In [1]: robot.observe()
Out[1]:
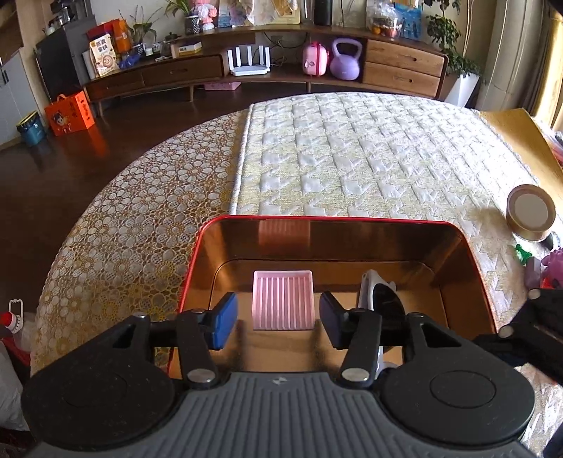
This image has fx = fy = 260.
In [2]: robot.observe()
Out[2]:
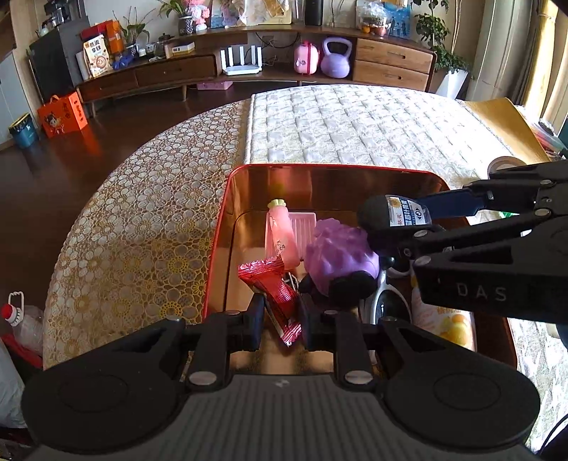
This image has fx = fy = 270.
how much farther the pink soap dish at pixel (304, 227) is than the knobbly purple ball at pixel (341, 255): 0.05m
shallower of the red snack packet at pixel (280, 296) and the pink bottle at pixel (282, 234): the red snack packet
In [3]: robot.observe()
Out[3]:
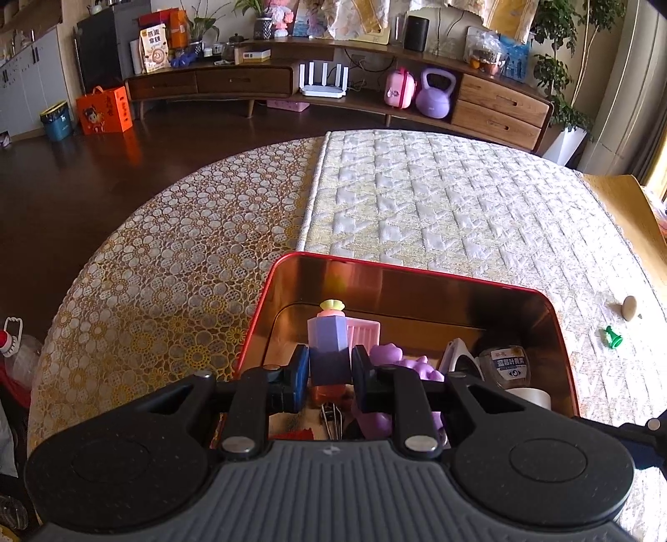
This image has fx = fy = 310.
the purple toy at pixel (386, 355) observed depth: 0.16m
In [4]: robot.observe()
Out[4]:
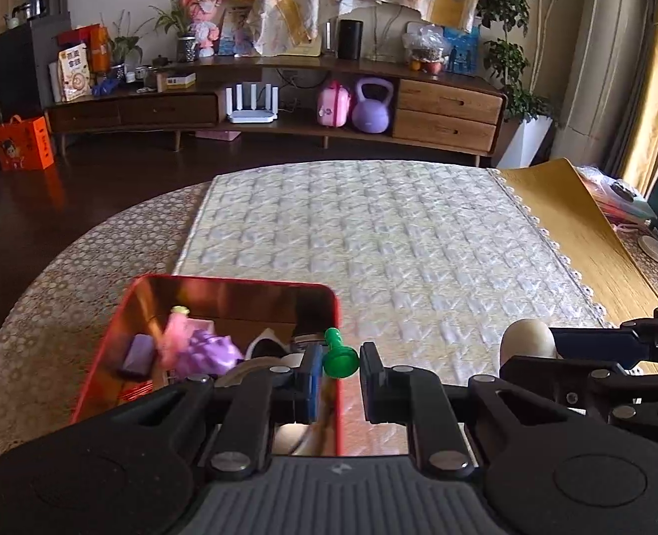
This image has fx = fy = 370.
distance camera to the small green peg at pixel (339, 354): 0.14m
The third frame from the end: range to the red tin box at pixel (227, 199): 0.18m
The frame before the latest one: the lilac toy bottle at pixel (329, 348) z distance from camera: 0.14m
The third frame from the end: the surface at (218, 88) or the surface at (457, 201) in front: the surface at (457, 201)
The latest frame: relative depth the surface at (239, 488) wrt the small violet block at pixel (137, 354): -0.23m
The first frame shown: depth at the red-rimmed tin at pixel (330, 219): 0.16m
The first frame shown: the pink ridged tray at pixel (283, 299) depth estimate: 0.18m
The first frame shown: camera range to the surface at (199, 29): 1.24m
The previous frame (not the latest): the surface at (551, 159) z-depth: 1.32m
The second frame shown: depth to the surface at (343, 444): 0.04m
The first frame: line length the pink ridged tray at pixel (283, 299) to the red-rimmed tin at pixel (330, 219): 0.06m
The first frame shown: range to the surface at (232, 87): 1.59m
